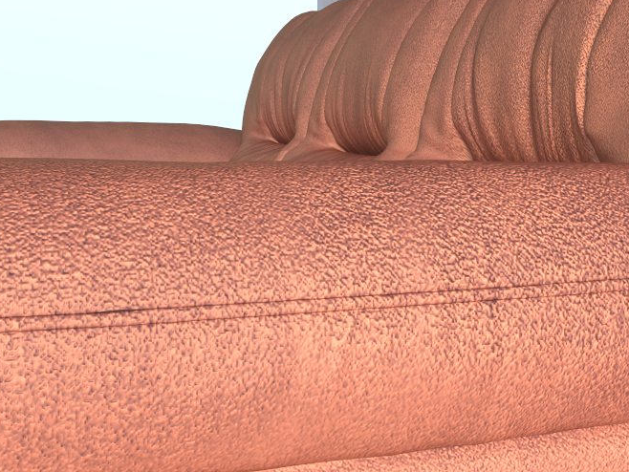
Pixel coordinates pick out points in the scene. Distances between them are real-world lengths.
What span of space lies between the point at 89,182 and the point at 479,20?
33.5 inches

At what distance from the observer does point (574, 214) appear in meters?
0.42

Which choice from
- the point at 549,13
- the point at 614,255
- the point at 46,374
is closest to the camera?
the point at 46,374

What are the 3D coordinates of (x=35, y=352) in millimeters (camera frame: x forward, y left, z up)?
(332, 108, -45)

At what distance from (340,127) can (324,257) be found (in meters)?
1.23

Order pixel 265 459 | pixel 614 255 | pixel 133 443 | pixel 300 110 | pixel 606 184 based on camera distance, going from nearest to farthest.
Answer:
pixel 133 443
pixel 265 459
pixel 614 255
pixel 606 184
pixel 300 110

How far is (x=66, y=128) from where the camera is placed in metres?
2.25

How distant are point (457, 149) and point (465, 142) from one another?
14 millimetres

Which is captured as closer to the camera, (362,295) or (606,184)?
(362,295)

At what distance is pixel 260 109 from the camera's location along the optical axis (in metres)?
2.17

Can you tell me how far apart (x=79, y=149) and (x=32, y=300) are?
194 centimetres

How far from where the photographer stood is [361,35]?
1.53 m

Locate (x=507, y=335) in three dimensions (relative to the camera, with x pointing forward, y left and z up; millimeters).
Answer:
(393, -89, -46)

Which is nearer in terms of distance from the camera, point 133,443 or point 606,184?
point 133,443

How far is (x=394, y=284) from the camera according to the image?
0.38 m

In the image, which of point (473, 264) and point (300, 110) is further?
point (300, 110)

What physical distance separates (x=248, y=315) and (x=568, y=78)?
64cm

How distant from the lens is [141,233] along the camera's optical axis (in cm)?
36

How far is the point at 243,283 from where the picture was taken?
14.1 inches

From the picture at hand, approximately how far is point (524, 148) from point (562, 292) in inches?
25.3

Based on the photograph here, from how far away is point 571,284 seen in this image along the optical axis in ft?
1.33

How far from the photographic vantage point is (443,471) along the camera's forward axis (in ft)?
1.39

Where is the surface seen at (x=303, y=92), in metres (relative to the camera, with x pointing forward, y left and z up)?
(1.81, 0.02, 0.31)
